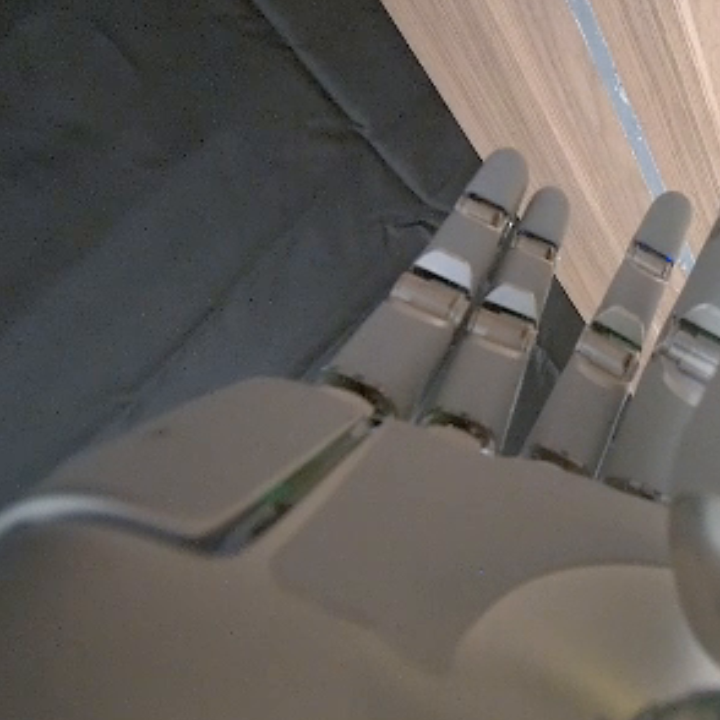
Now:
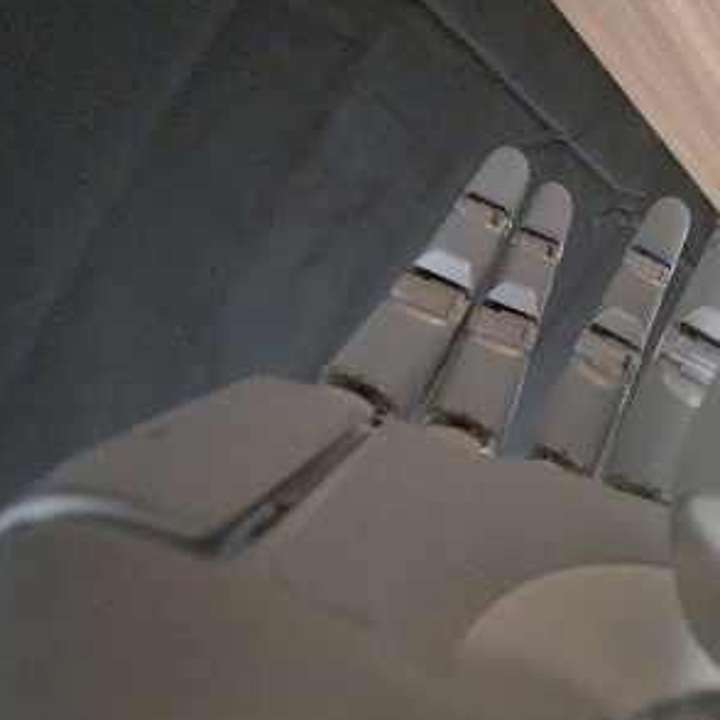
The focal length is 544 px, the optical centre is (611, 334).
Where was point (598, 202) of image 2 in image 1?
[401, 213]
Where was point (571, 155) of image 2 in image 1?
[370, 153]
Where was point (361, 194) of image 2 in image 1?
[51, 142]
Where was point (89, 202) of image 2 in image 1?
out of view
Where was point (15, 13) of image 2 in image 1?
out of view
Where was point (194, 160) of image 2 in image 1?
out of view
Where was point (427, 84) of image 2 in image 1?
[178, 25]
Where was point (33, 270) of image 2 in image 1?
out of view
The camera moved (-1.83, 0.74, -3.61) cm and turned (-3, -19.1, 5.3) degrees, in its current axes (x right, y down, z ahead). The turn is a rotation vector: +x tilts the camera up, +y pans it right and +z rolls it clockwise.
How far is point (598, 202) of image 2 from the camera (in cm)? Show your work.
Match in image 1: (401, 213)
Lens distortion: small, but non-square pixels can throw off triangulation
Depth ≈ 61.8 cm
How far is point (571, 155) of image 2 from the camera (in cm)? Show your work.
Match in image 1: (370, 153)
Lens distortion: small, but non-square pixels can throw off triangulation
Depth ≈ 59.1 cm
